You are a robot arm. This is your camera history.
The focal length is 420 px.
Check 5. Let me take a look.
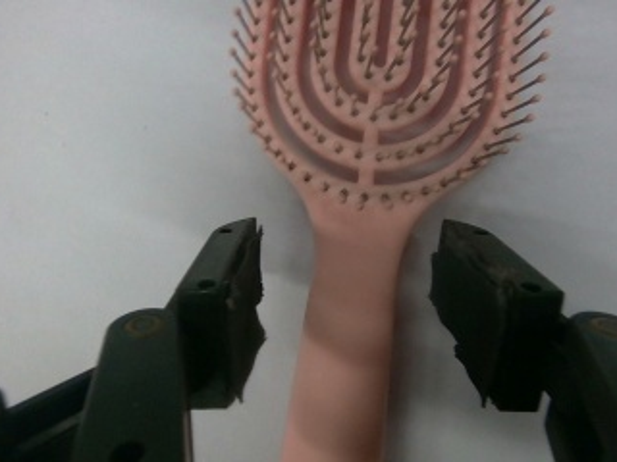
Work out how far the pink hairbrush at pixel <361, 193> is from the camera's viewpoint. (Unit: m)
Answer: around 0.099 m
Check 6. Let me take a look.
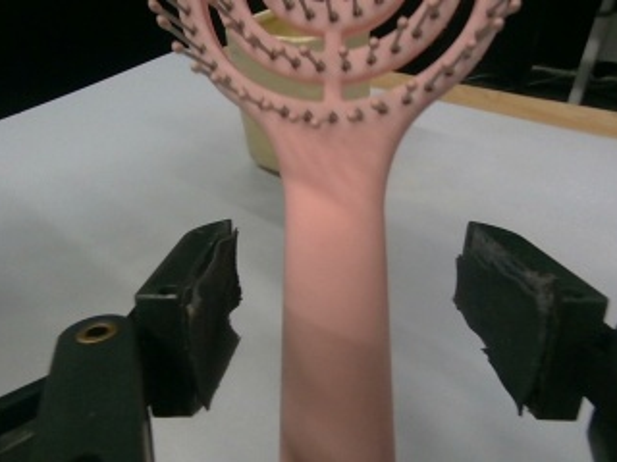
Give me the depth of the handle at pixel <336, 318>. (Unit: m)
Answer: around 0.093 m
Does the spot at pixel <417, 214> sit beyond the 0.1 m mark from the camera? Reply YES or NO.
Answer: YES
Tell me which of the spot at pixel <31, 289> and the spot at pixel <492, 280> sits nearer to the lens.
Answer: the spot at pixel <492, 280>
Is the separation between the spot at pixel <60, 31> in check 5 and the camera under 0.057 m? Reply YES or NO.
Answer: NO
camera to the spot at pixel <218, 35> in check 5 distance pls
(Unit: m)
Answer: around 0.117 m
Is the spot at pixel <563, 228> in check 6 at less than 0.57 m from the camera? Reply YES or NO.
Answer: YES
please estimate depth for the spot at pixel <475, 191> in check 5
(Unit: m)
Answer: around 0.113 m
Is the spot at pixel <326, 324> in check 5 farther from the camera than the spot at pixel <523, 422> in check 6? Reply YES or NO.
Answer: NO
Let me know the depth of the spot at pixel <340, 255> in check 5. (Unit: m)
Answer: around 0.099 m
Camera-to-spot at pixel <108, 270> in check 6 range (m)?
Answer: around 0.270 m
